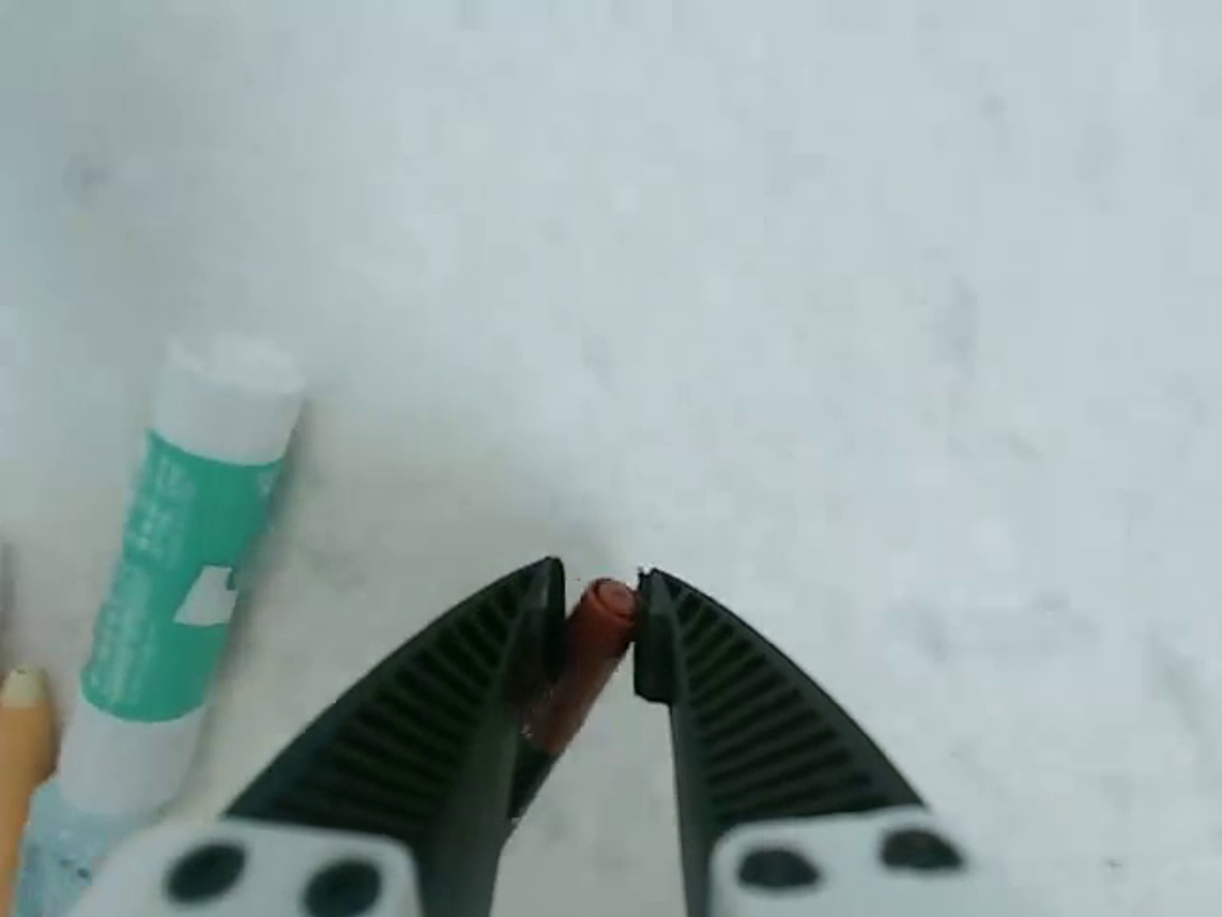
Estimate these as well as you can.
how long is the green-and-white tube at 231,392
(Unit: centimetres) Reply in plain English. It measures roughly 10.0 centimeters.
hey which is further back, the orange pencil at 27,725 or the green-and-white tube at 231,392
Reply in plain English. the orange pencil
